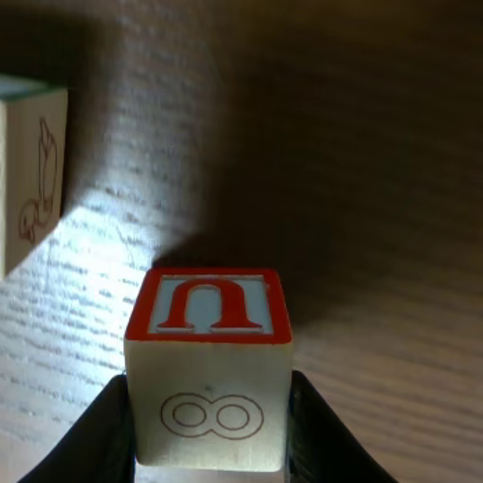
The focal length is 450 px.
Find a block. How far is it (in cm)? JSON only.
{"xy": [210, 331], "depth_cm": 8.2}
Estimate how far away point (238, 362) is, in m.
0.08
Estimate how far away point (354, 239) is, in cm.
9.9
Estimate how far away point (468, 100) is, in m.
0.09
